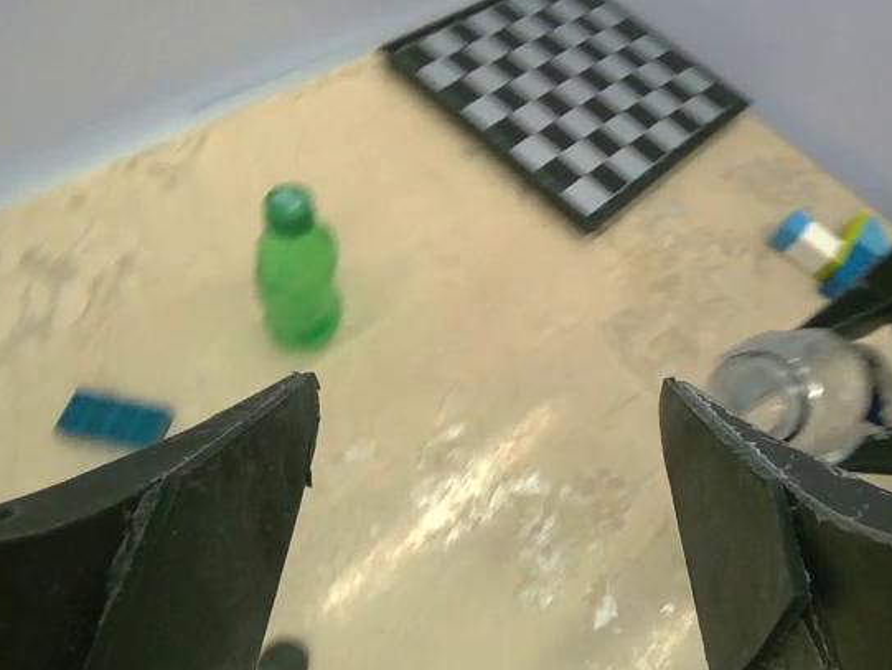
Pushing the black-and-white checkerboard at pixel (x=581, y=96) from its left side in the image, would it travel toward the middle or the edge of the photo?
1) the middle
2) the edge
2
Moving sideways, through which edge could the black-and-white checkerboard at pixel (x=581, y=96) leave the frame only after the longer trip: left or right?
1) right
2) left
2
